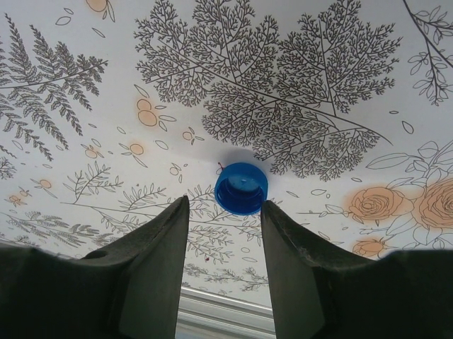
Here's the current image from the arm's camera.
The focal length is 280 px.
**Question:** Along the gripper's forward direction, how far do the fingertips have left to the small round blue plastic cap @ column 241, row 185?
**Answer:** 0.7in

